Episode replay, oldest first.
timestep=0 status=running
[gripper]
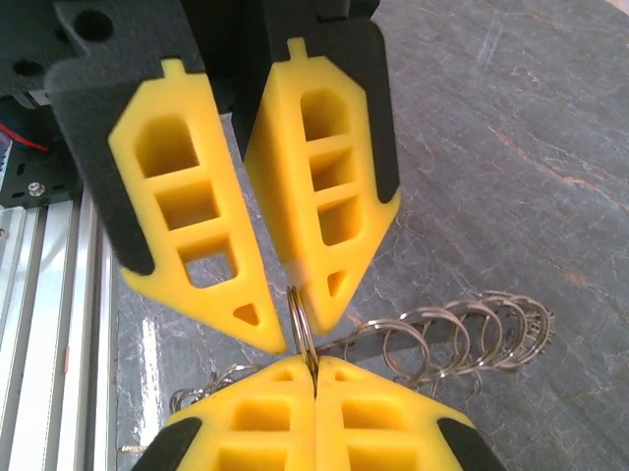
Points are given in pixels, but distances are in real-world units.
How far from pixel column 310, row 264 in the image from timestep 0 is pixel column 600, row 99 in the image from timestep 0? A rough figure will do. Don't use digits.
Fifty-one centimetres
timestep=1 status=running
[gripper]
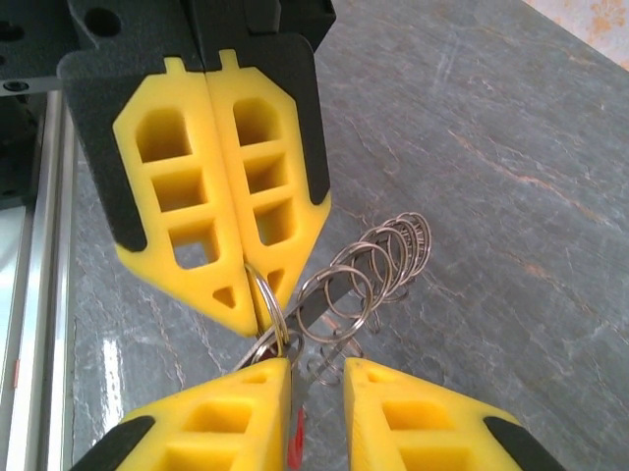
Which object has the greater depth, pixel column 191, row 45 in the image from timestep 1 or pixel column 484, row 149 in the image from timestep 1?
Pixel column 484, row 149 in the image from timestep 1
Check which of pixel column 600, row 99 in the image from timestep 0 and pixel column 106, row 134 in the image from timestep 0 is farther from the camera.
Pixel column 600, row 99 in the image from timestep 0
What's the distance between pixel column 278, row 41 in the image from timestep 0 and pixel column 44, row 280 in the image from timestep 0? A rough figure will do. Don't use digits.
Thirty-three centimetres
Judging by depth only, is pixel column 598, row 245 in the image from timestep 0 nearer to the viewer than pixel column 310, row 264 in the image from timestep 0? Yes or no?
No
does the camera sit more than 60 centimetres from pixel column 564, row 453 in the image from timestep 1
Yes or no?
No
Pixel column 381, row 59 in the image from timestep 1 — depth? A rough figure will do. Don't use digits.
Fifty-two centimetres
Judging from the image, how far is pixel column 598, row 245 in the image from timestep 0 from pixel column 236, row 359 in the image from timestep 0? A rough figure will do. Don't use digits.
Thirty-one centimetres
